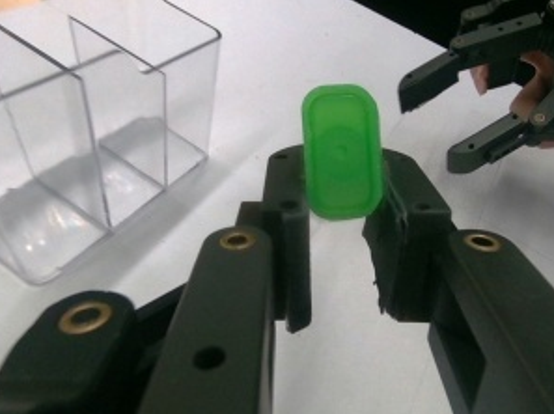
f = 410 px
How long is it, the green highlighter at <344, 165>, in inches? Tell me briefly.

About 1.2 inches.

Find which of the green highlighter at <344, 165> and the organizer at <64, 82> lies farther from the camera. Tell me briefly.

The organizer, I'd say.

Do you know how wide the green highlighter at <344, 165> is, in inches? Tell me briefly.

Around 0.7 inches, I'd say.

distance from the organizer at <64, 82> to the green highlighter at <344, 165>, in inches? Tell me briefly.

Straight line: 4.2 inches.

